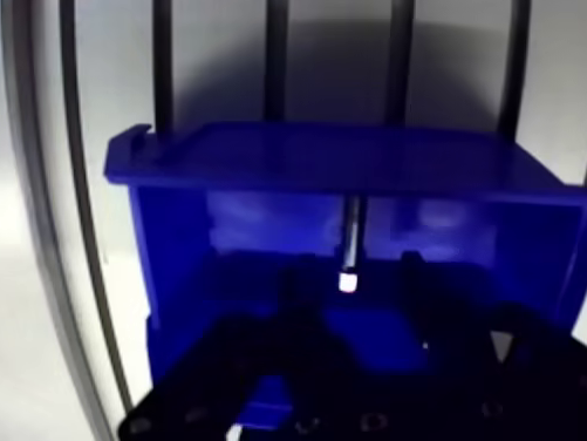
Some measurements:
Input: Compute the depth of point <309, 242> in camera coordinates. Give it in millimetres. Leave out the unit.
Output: 206
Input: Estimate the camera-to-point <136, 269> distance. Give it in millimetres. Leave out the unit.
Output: 227
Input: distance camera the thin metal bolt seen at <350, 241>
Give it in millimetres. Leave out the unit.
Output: 195
